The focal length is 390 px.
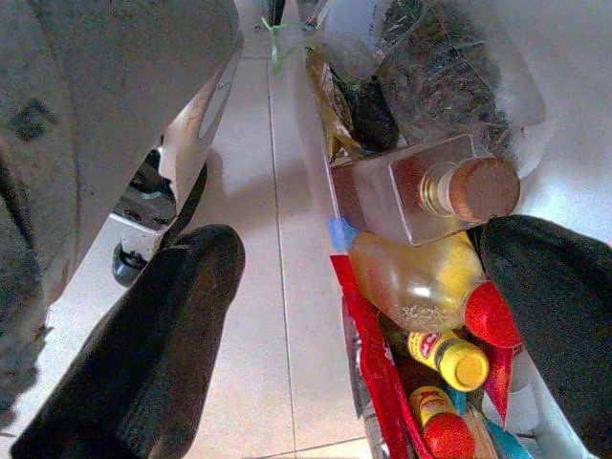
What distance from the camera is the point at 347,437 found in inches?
25.60

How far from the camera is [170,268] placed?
72mm

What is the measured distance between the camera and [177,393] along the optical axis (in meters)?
0.063

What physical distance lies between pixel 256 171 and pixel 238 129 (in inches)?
2.85

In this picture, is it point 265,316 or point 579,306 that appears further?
point 265,316

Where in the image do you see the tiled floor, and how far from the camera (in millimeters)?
(277,238), 631 millimeters

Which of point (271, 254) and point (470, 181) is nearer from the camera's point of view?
point (470, 181)

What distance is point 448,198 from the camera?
0.495ft

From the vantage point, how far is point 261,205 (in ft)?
2.063

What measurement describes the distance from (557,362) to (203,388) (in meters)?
0.068

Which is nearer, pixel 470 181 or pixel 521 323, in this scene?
pixel 521 323

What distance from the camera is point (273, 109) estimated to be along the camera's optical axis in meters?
0.631

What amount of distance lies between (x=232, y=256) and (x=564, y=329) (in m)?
0.070

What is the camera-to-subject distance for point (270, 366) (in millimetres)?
619

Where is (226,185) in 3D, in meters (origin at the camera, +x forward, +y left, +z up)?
(0.617, 0.127, 0.063)

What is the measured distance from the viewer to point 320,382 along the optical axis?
641mm

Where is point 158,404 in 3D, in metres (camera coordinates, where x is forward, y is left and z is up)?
(0.058, 0.022, -0.027)

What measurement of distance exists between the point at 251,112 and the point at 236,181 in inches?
4.47

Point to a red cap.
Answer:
(492, 315)
